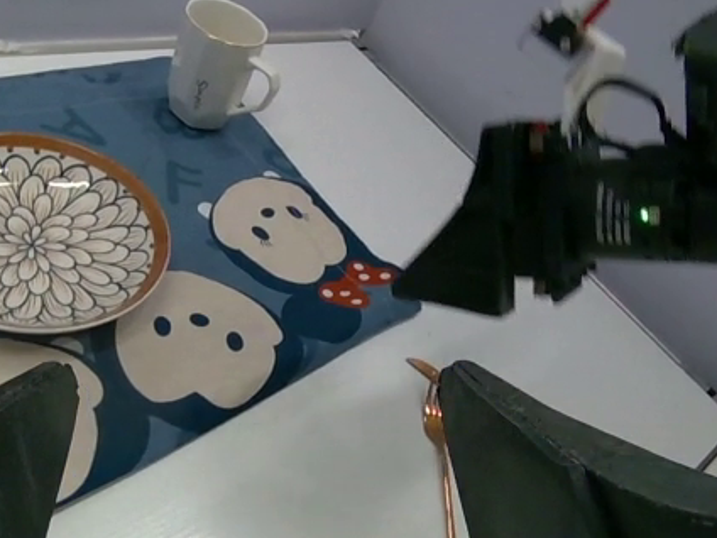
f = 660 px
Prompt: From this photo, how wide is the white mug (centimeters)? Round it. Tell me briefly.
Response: The width of the white mug is 11 cm.

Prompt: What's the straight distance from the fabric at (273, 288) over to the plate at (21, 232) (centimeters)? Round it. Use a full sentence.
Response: The segment joining the fabric at (273, 288) and the plate at (21, 232) has a length of 21 cm.

